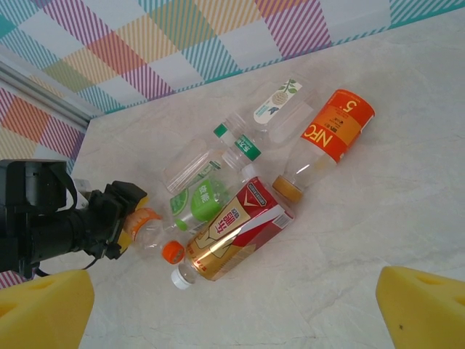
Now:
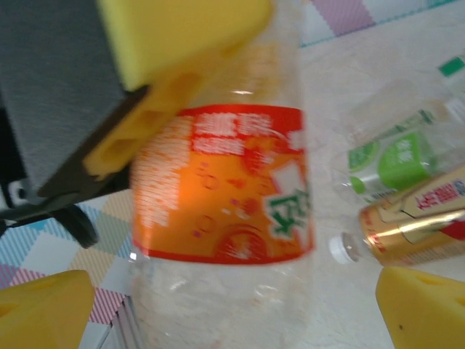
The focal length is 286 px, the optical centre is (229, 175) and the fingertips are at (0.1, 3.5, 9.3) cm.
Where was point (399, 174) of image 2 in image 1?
[205, 210]
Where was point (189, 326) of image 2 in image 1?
out of view
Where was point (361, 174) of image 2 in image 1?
[181, 216]
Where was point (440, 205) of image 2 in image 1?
[227, 227]
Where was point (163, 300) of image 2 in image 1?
out of view
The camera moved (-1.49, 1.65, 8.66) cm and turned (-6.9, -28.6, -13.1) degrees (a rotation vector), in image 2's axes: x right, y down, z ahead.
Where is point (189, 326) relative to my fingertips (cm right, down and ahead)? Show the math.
Match in image 1: out of view, so can't triangulate
Depth by eye ≈ 8.0 cm
Right of the camera = (x - centre x) × depth / focal length = (189 - 229) × 8.0 / 286 = -1.1 cm
Down from the camera = (y - centre y) × depth / focal length = (326 - 175) × 8.0 / 286 = 4.2 cm
Offset = (right, down, depth) - fingertips = (-1.1, 4.2, 8.0) - (0.1, 3.5, 9.3) = (-1.2, 0.7, -1.3) cm
If I closed now, would that point be between the fingertips? yes
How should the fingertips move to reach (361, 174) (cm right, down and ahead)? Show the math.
Match in image 1: (181, 216)
Lens distortion: small
Without the rotation = (181, 216) rotated by (6.9, 28.6, 13.1) degrees = (322, 186)
Parallax in x = 322 - 361 = -39 px
Pixels from centre = 322 - 229 = 93 px
Depth = (focal length × move right - pixels from centre × move ahead) / parallax = (286 × (-1.49) - 93 × 8.66) / (-39) = (-426.14 - 805.38) / (-39) = -1231.52 / (-39) = 31.6 cm
Right of the camera ≈ 14.7 cm
Down from the camera ≈ -0.1 cm
Offset = (right, down, depth) - fingertips = (14.7, -0.1, 31.6) - (0.1, 3.5, 9.3) = (14.6, -3.6, 22.3) cm
If I closed now, would that point be between the fingertips? no
